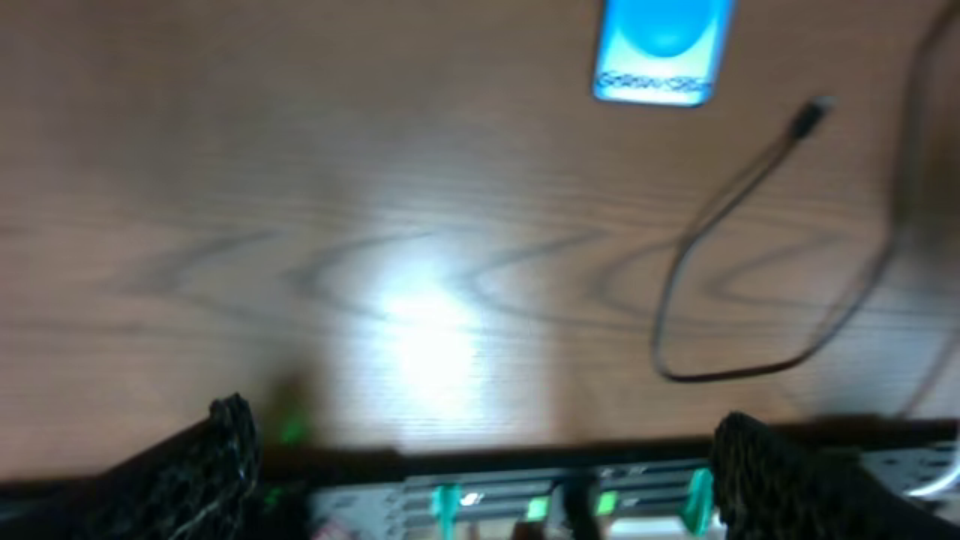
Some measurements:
To bring the fingertips to the phone, the gripper must move 0.108 meters right, 0.071 meters up and 0.248 meters forward.
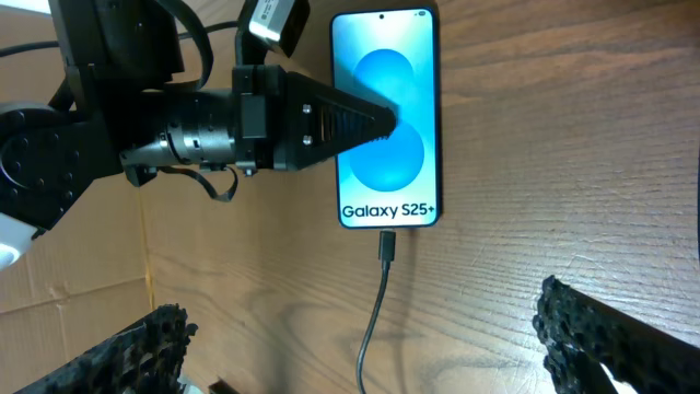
To bring the fingertips to the phone, the gripper must move 0.027 meters right, 0.062 meters up and 0.207 meters forward.
